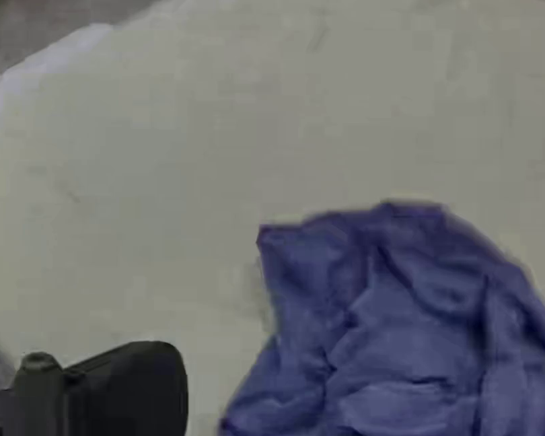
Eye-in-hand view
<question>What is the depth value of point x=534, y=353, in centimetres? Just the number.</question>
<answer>18.8</answer>
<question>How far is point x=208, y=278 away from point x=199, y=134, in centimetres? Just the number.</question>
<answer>15.9</answer>
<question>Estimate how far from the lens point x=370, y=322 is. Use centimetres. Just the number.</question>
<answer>21.2</answer>
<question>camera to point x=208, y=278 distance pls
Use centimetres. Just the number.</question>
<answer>28.8</answer>
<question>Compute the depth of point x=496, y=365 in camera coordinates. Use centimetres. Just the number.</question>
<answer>17.8</answer>
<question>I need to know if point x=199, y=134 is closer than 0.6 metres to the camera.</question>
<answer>Yep.</answer>
